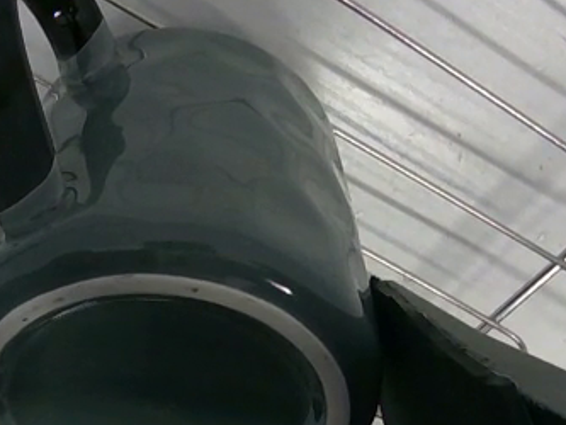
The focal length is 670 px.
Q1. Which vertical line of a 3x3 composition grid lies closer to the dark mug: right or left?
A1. left

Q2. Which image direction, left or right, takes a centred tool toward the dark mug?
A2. left

